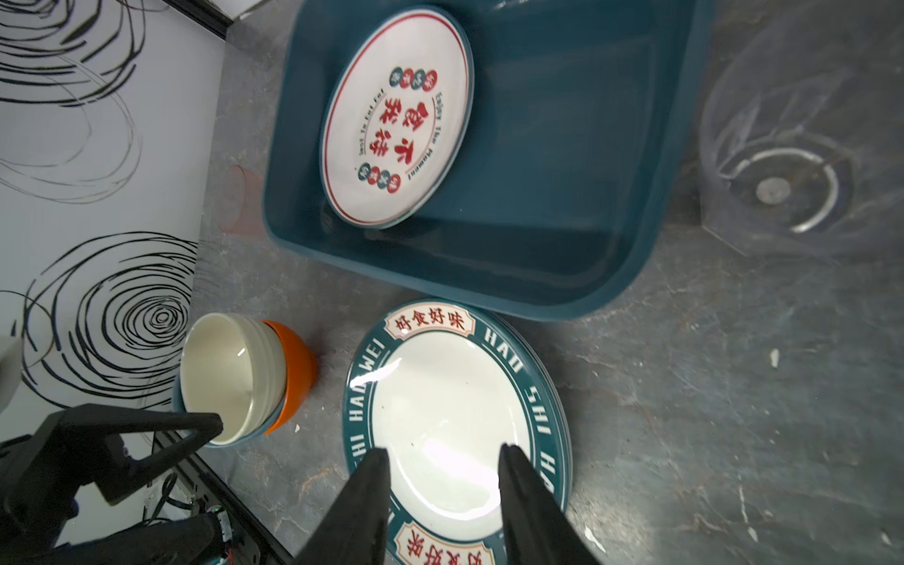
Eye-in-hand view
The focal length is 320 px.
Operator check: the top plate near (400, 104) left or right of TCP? Left
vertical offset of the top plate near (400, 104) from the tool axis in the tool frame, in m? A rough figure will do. Up: 0.09 metres
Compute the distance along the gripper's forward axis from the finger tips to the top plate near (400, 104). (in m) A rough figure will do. 0.29 metres
